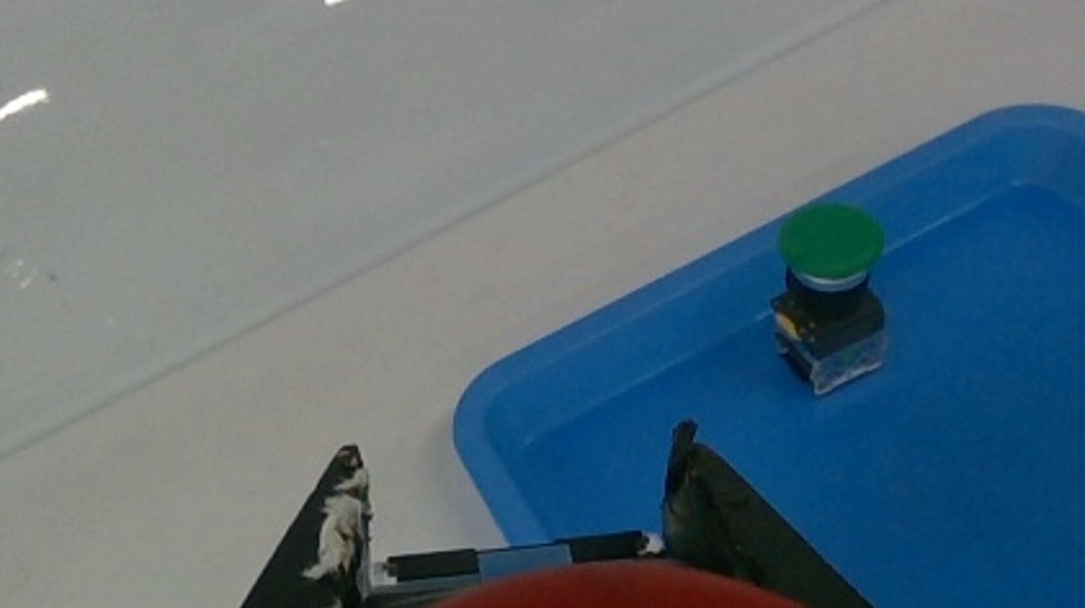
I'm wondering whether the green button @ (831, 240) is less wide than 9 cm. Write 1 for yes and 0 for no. 1
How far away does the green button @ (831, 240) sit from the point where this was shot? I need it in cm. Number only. 39.0
